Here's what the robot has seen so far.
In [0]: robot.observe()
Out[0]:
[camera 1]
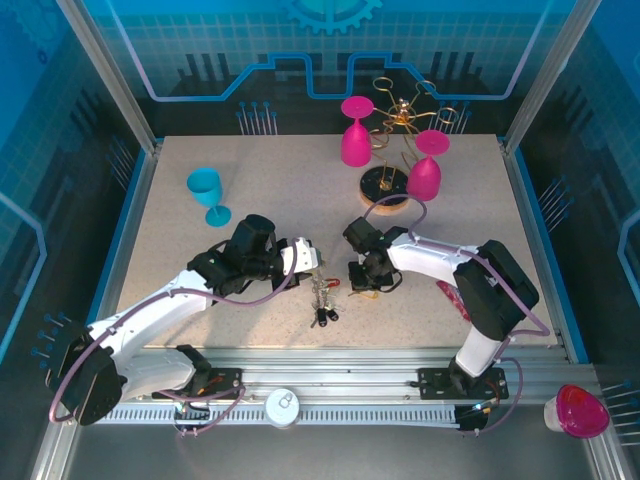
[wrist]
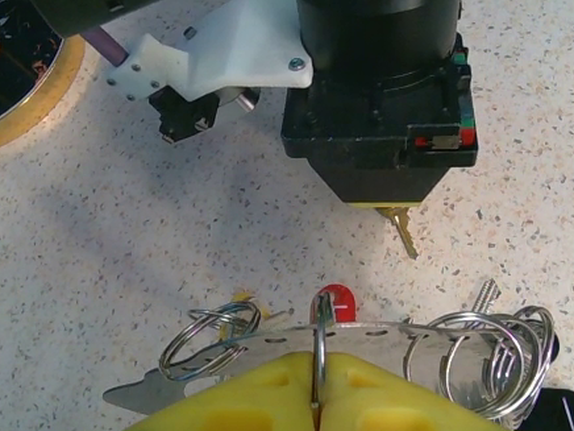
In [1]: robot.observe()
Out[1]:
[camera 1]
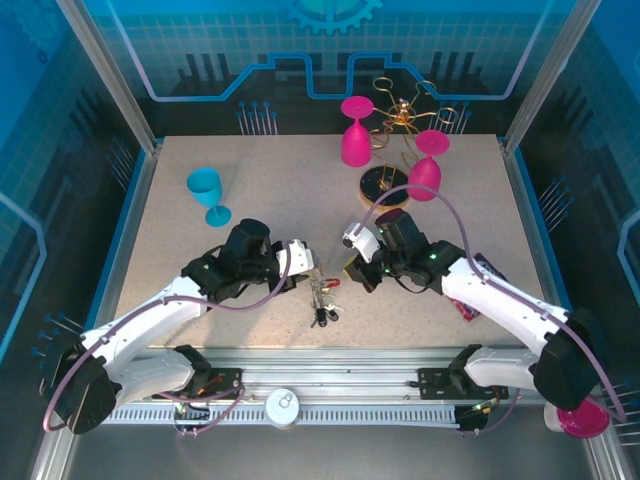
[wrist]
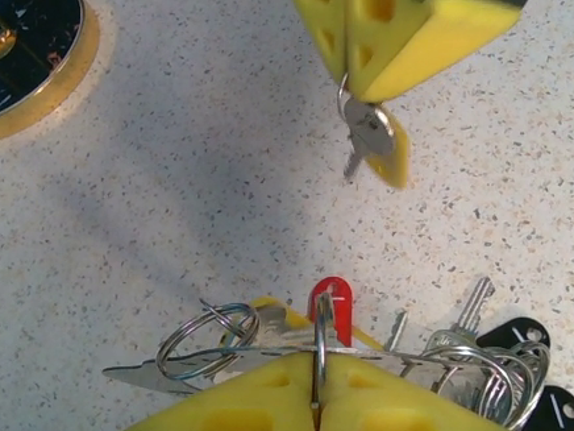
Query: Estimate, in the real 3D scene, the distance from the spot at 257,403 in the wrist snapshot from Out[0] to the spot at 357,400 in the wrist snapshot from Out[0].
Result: 1.4 cm
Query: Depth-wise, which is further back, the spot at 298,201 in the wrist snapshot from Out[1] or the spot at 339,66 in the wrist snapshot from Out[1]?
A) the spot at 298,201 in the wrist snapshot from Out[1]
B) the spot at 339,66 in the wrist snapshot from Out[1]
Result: A) the spot at 298,201 in the wrist snapshot from Out[1]
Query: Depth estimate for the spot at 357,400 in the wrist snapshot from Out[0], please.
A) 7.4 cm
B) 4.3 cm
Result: A) 7.4 cm
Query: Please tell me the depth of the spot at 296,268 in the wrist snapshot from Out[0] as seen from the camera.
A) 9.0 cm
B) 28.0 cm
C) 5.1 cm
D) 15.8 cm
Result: B) 28.0 cm
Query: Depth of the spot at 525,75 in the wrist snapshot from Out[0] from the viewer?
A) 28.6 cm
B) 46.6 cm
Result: A) 28.6 cm
